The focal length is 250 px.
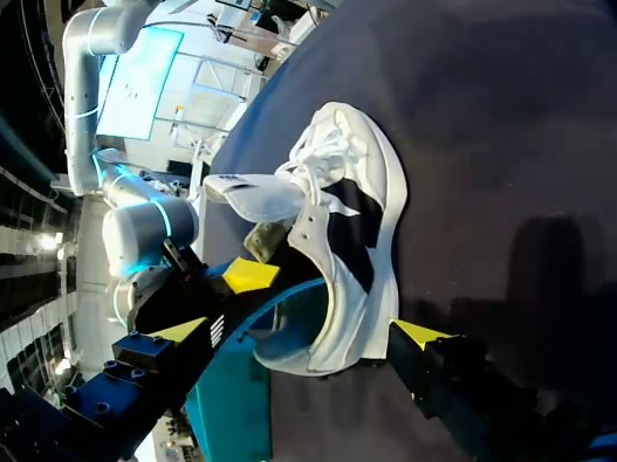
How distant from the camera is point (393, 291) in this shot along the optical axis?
212mm

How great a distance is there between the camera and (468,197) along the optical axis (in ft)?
0.559

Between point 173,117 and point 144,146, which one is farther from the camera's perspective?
point 144,146

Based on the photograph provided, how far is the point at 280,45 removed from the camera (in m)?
1.999

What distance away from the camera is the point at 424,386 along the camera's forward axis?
0.066 m

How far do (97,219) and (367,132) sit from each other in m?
7.635

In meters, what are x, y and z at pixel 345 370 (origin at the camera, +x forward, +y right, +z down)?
(0.258, 0.045, 0.165)

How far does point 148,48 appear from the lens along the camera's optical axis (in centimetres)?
132.8

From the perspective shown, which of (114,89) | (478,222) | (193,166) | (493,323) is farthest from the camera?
(193,166)

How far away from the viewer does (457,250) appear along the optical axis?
0.176m

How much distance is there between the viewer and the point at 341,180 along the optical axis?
217 mm

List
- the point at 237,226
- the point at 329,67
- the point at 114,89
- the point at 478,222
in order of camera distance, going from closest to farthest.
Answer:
1. the point at 478,222
2. the point at 329,67
3. the point at 237,226
4. the point at 114,89

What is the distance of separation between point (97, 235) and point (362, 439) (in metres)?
7.624

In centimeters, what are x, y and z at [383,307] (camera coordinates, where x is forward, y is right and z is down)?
(20.5, 6.7, 6.7)

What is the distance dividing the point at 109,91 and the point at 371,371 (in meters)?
2.360

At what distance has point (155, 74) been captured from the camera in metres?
1.448

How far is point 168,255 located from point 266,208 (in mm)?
116

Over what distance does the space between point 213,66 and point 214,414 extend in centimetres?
367.2

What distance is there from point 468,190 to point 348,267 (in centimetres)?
11.9

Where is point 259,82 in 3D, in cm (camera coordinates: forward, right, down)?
(296.6, -67.1, -208.0)

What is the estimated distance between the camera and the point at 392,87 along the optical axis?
240 mm

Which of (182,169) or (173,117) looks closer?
(173,117)

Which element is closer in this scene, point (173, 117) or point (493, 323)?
point (493, 323)
